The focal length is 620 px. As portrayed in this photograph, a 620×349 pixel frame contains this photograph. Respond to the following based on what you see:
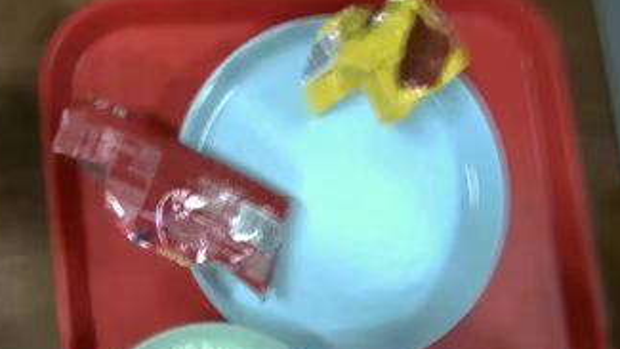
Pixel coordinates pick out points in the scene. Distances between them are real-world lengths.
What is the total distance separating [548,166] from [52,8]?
29.8 centimetres

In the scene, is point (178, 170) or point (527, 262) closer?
point (178, 170)

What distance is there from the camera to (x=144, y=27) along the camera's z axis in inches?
12.80

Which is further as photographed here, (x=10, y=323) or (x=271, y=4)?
(x=271, y=4)

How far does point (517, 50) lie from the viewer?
390mm

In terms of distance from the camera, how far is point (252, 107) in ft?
1.073

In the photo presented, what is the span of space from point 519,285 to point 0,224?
28.9cm

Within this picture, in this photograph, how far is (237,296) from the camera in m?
0.315

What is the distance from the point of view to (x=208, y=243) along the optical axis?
0.917 ft

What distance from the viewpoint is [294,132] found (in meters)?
0.337

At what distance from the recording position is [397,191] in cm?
35.2

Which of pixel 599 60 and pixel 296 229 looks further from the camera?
pixel 599 60

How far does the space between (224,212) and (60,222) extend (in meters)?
0.082

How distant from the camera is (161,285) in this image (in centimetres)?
31.4

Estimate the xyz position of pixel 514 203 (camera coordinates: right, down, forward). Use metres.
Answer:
(0.122, 0.017, 0.378)

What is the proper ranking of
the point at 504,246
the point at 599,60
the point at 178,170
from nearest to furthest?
the point at 178,170 → the point at 504,246 → the point at 599,60

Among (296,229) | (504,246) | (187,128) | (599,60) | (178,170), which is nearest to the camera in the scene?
(178,170)

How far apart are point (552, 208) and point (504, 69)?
0.294ft

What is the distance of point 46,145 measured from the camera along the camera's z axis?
29.6 cm

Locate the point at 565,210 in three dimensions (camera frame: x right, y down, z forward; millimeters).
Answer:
(152, 22, 378)

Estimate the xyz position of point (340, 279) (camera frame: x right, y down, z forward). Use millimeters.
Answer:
(16, 57, 338)

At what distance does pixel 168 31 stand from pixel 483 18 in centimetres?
19.2

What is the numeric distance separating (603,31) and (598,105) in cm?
5.0
